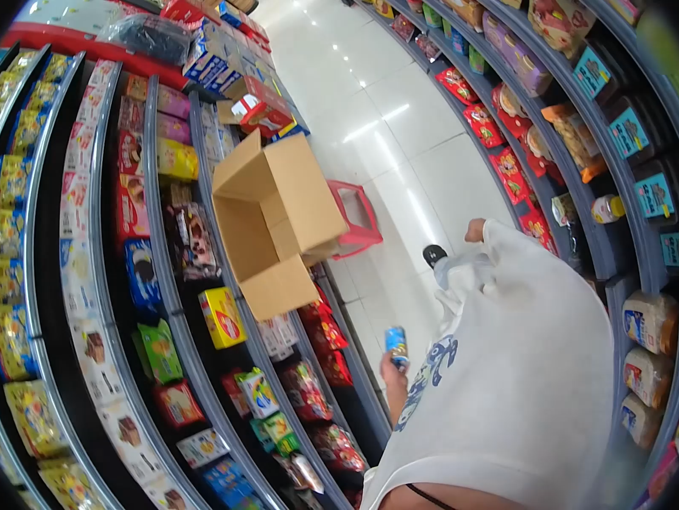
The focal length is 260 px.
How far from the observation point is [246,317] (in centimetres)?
94.3

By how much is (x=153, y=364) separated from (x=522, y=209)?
160.4cm

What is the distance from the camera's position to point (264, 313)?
88.1 centimetres

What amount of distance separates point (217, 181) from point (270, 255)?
0.407 metres

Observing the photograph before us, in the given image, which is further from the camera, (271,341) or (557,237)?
(271,341)

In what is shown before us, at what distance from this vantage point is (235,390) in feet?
2.912

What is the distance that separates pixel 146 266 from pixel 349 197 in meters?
1.149

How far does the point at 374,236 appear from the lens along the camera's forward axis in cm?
140.6

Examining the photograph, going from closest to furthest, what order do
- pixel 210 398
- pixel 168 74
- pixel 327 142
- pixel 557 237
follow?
pixel 210 398
pixel 557 237
pixel 168 74
pixel 327 142

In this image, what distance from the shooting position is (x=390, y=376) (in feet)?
2.036

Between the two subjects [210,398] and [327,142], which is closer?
[210,398]

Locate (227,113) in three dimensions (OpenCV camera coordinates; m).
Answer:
(-0.677, -0.851, 1.305)

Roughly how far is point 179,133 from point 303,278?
1001 millimetres

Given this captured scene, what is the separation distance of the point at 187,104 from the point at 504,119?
1569 mm

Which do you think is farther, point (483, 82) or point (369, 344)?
point (369, 344)

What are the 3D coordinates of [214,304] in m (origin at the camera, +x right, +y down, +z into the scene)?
(-0.444, 0.177, 0.842)

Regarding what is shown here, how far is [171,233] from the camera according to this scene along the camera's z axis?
85.2 cm

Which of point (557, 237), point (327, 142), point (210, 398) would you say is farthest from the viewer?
point (327, 142)

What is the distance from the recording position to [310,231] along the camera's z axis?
791mm

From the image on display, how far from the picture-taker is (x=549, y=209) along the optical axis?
2.348ft

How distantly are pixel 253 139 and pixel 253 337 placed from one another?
2.479 feet

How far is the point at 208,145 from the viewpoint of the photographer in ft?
3.910

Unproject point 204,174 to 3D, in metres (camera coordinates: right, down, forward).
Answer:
(-0.613, -0.366, 1.037)
